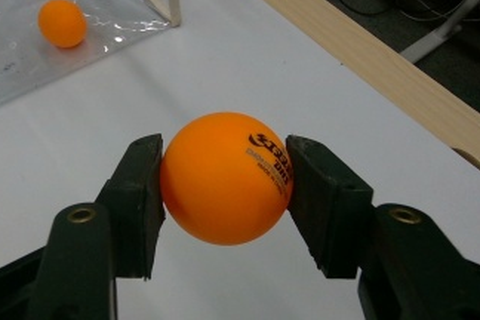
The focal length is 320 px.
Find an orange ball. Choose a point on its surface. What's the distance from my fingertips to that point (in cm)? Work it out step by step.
Where the fingertips would meet: pixel (223, 160), depth: about 11.2 cm
Orange ball: pixel (61, 22), depth: about 27.0 cm
Forward = object depth - fingertip depth = 27.0 - 11.2 = 15.8 cm
Right of the fingertips: about -12.4 cm
Down from the fingertips: about -10.7 cm
Total distance = sqrt(forward^2 + right^2 + down^2) = sqrt(15.8^2 + (-12.4)^2 + (-10.7)^2) = 22.8 cm
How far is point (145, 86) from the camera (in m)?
0.282
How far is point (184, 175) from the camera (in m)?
0.077
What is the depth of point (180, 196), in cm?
7.8
